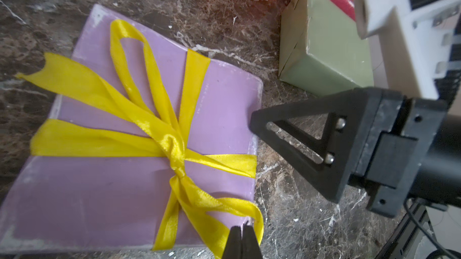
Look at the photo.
### Is the yellow ribbon less than 0.06 m away from the gripper tips or not?
no

### lateral offset of the lilac gift box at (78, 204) from the gripper fingers, in m? No need to be exact.
0.08 m to the left

### Up-down offset from the TCP line to the lilac gift box, per the wrist camera, in m? No need to be exact.
0.02 m up

